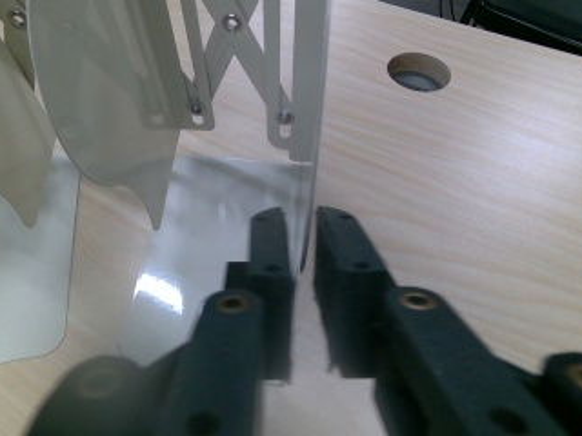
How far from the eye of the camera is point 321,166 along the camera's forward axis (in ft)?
0.859

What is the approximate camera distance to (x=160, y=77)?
0.193m

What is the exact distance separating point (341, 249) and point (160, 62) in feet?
0.495

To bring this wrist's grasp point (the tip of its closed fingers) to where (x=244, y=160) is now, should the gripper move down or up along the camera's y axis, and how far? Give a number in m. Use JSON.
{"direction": "up", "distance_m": 0.047}

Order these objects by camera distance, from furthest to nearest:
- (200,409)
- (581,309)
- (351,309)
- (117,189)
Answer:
(117,189), (581,309), (351,309), (200,409)

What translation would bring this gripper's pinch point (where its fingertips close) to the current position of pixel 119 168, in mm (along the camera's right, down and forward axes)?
(-75, -30, 51)

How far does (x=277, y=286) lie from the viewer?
3.16 inches

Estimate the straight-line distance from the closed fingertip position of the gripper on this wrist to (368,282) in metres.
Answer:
0.036

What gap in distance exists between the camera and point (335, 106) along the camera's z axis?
0.295 m

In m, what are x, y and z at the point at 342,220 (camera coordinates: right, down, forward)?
(0.013, 0.001, 0.103)

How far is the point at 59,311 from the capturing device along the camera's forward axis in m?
0.200

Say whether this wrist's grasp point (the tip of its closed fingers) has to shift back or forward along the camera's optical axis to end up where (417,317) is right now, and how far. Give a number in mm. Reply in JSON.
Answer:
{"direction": "back", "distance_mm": 44}

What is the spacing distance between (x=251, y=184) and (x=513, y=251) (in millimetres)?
158

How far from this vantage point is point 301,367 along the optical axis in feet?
0.630

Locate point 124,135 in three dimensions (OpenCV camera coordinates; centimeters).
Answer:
(-7.2, -3.6, 16.5)

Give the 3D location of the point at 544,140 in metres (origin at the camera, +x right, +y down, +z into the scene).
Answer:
(0.174, -0.053, 0.282)

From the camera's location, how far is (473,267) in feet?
0.743

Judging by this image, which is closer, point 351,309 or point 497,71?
point 351,309

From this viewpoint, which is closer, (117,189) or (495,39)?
(117,189)

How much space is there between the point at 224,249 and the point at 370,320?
0.153 metres

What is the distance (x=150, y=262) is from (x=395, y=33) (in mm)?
284

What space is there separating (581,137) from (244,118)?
23.5 centimetres

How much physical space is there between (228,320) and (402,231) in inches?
7.36

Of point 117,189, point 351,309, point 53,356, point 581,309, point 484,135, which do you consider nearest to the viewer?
point 351,309

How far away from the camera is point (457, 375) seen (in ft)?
0.183

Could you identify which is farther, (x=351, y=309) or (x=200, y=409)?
(x=351, y=309)

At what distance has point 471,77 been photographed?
12.53 inches
